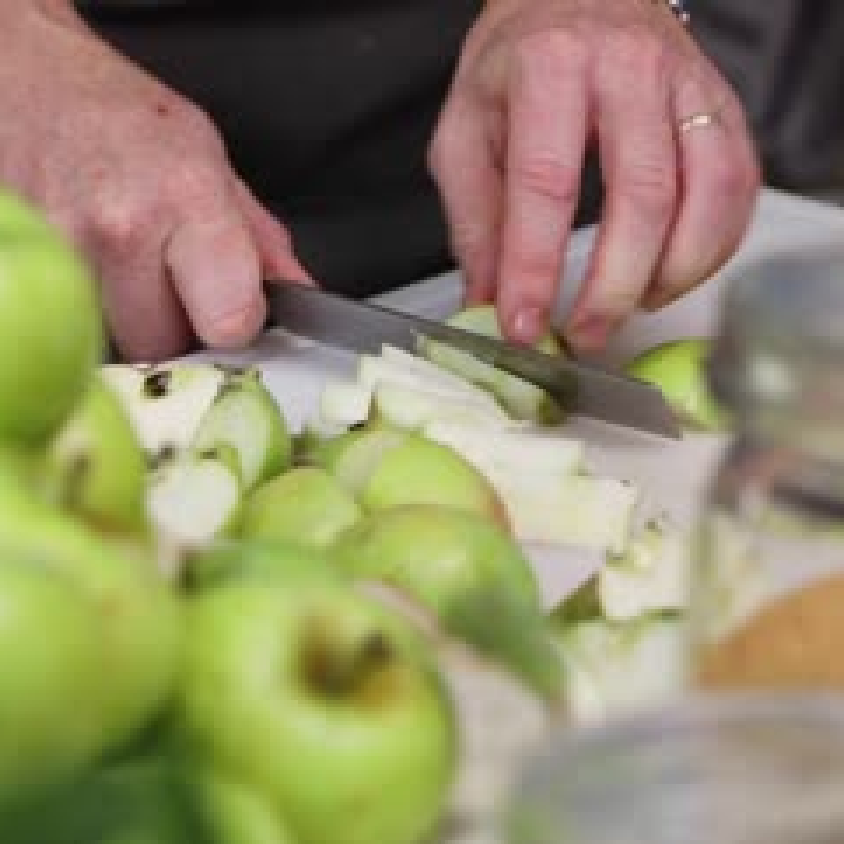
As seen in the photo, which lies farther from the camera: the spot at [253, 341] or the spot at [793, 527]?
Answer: spot at [253, 341]
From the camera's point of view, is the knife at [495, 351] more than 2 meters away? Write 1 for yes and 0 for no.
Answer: 0
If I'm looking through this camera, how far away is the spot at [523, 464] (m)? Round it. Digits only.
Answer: 1.2
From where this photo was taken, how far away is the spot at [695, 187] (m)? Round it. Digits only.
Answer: 1.3
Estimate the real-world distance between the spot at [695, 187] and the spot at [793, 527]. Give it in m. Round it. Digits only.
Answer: 0.5
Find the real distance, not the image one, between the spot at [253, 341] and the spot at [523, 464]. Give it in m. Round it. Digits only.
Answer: 0.2
